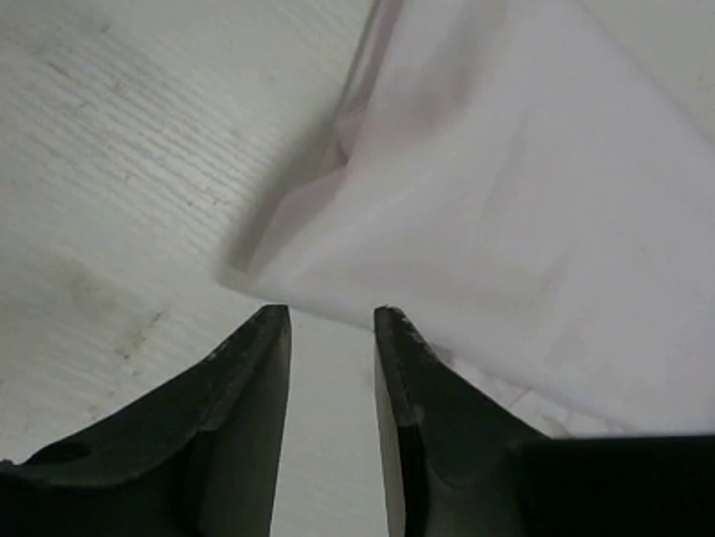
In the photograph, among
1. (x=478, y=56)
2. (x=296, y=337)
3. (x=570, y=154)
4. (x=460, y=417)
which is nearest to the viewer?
(x=460, y=417)

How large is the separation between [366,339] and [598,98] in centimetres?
15.3

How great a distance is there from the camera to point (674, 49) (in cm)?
33.3

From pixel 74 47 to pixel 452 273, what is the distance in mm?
152

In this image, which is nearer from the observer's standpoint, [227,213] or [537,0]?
[227,213]

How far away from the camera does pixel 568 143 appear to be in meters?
0.294

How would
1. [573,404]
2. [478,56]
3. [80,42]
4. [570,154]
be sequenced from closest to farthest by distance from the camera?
[80,42] → [478,56] → [570,154] → [573,404]

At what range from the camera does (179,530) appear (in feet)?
0.217

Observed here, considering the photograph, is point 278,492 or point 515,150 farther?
point 515,150

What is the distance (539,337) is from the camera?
0.986 ft

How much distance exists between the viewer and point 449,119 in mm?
250

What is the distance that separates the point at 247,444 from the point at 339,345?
132 mm

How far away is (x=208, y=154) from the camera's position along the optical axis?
19.6 centimetres

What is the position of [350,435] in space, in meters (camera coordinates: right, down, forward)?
(-0.002, 0.057, 0.244)

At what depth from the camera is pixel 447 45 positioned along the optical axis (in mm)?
244

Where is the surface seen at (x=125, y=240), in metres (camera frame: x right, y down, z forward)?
(-0.062, -0.007, 0.186)

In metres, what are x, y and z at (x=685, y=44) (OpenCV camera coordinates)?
(0.160, -0.109, 0.338)

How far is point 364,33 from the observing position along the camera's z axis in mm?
223

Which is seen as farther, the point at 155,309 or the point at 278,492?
the point at 278,492

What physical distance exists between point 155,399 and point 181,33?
4.87 inches

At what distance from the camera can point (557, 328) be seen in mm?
308

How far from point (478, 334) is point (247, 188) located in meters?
0.118

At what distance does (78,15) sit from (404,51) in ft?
0.349
